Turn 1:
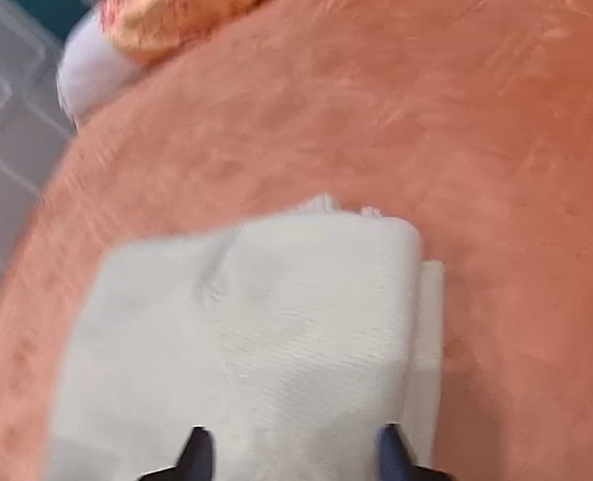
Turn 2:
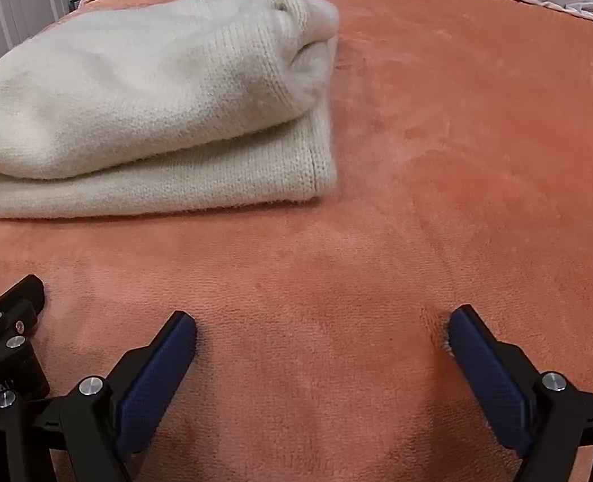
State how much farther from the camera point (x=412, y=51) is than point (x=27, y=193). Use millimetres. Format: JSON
{"value_mm": 132}
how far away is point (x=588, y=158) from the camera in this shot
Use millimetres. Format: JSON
{"value_mm": 169}
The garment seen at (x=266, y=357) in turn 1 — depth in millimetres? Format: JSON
{"value_mm": 198}
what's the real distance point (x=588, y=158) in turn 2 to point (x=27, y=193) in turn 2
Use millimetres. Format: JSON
{"value_mm": 341}
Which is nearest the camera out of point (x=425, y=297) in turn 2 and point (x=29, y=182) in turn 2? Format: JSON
{"value": "point (x=425, y=297) in turn 2"}
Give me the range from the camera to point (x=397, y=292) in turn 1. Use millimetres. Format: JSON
{"value_mm": 189}
